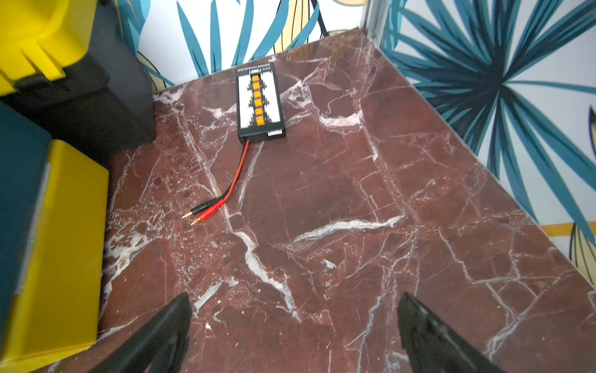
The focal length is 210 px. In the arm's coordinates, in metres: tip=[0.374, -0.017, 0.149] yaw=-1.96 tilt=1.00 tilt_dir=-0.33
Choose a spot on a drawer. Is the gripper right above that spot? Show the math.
Drawer: at (64, 242)
Going straight down, the gripper lands at: (305, 310)
Offset right in the picture ≈ -0.233 m
Offset up in the picture ≈ 0.050 m
Picture right, in the arm's axes = (cos(yaw), sin(yaw)) = (cos(-1.96), sin(-1.96)) = (-0.379, -0.925)
Picture up, in the arm's axes = (-sin(yaw), cos(yaw)) = (0.925, -0.379)
Move = offset right × picture right + offset up × picture up = -0.233 × (-0.379, -0.925) + 0.050 × (0.925, -0.379) = (0.135, 0.197) m
Target = tip + move = (0.374, -0.017) + (0.135, 0.197) = (0.509, 0.180) m
Length of the move = √(0.135² + 0.197²) = 0.239 m
Lined up (within 0.02 m)? 0.239 ≥ 0.02, so no
